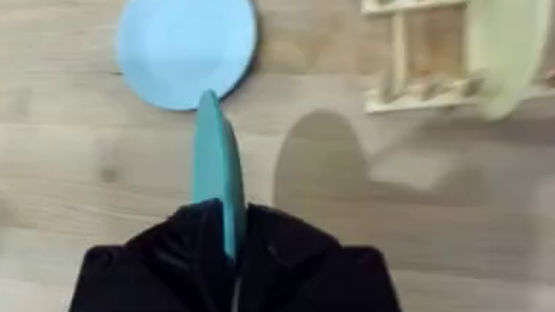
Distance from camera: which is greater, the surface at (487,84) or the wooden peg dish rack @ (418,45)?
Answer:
wooden peg dish rack @ (418,45)
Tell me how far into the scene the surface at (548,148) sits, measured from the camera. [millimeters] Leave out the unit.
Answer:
368
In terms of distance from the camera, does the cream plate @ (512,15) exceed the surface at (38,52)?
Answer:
no
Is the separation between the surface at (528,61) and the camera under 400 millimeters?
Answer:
yes
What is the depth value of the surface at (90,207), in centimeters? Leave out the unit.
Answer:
42.7
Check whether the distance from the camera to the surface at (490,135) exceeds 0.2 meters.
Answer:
yes
